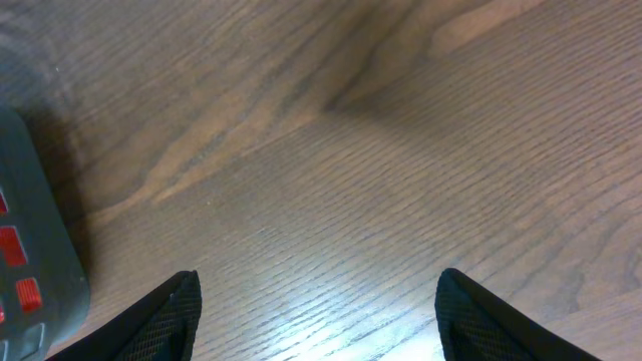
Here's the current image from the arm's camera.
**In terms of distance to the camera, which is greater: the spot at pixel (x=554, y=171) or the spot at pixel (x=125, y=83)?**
The spot at pixel (x=125, y=83)

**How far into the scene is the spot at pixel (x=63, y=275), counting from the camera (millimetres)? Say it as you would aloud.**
Two hundred twenty-six millimetres

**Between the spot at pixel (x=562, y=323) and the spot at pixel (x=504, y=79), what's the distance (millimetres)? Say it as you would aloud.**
One hundred fifty-four millimetres

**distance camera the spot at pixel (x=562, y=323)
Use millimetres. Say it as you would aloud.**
One hundred ninety-six millimetres

